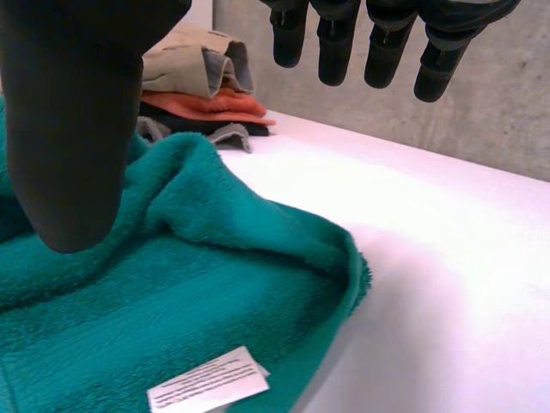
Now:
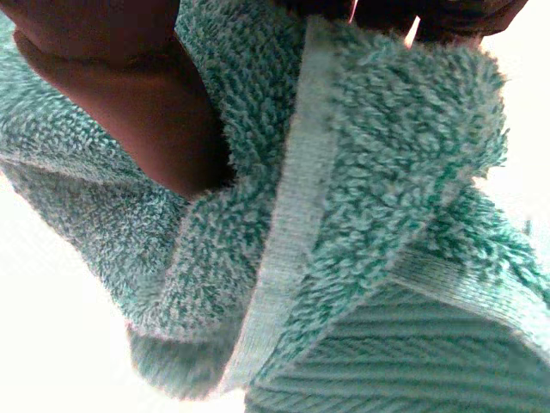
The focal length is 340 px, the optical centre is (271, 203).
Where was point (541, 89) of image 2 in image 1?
out of view
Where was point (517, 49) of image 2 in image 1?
out of view
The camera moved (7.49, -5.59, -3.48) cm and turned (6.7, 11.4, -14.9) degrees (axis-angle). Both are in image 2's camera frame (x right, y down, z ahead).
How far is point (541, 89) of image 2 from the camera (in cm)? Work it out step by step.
Match in image 1: out of view, so can't triangulate
Depth ≈ 47.8 cm
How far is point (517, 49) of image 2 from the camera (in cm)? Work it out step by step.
Match in image 1: out of view, so can't triangulate
Depth ≈ 49.3 cm
